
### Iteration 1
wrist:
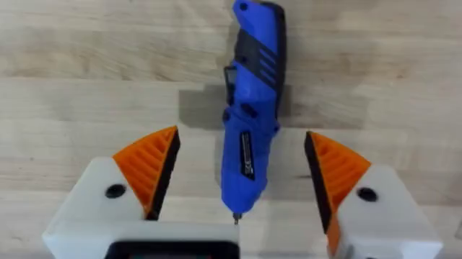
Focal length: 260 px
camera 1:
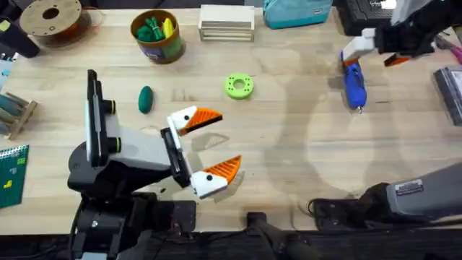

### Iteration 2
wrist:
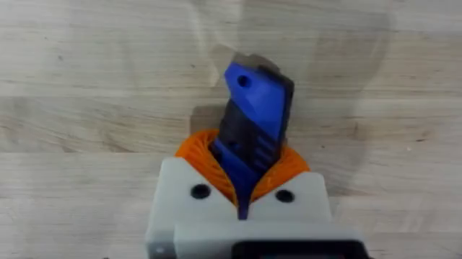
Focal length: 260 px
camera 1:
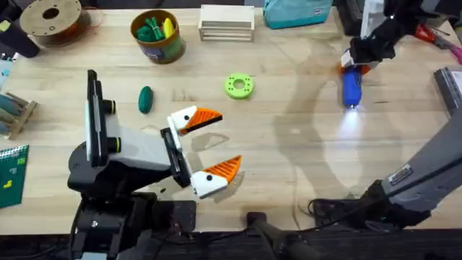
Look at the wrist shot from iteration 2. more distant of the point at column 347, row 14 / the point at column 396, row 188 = point at column 396, row 188
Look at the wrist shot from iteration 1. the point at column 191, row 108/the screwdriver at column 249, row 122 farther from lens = point at column 191, row 108
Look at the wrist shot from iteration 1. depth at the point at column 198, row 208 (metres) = 0.32
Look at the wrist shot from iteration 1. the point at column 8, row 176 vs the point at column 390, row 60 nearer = point at column 390, row 60
